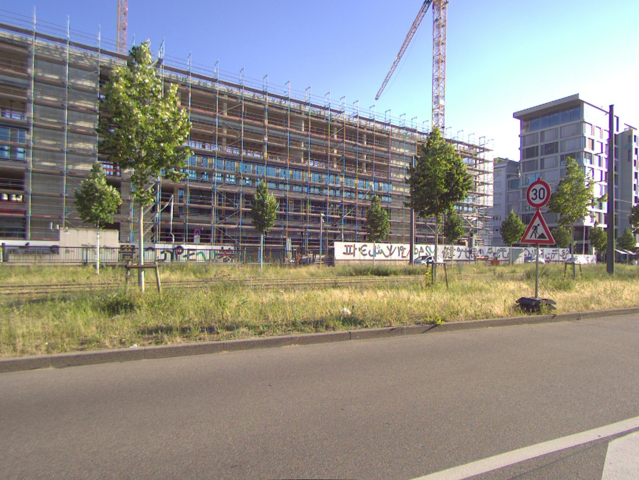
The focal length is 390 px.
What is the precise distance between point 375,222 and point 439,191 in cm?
1865

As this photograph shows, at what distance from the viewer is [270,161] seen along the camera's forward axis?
4936 cm

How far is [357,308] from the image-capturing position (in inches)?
334

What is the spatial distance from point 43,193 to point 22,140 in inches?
192

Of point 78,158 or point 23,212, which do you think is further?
point 78,158

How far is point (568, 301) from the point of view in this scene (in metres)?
9.86

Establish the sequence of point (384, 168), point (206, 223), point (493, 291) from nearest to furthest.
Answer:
point (493, 291), point (206, 223), point (384, 168)

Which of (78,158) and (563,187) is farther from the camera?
(78,158)

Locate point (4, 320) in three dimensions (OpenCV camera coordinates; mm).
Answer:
(-5526, 1349, 6790)

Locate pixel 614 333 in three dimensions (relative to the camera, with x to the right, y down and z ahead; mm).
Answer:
(5368, 1619, 7219)

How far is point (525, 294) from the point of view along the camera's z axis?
445 inches

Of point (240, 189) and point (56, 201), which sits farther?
point (240, 189)

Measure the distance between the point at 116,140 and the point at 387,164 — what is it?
184 feet

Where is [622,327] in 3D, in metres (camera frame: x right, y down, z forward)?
(5.82, 1.61, 7.63)

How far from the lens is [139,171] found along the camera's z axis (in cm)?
869

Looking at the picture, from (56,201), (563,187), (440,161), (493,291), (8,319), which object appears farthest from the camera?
(56,201)

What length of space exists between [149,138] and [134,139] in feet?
1.59

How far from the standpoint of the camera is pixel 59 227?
3249 centimetres

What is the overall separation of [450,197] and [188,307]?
9.89 metres

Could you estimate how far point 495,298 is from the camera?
9.78 metres

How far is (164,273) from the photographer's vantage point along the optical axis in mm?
20190

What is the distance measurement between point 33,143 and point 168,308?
3649 cm

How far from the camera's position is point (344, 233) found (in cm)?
5631
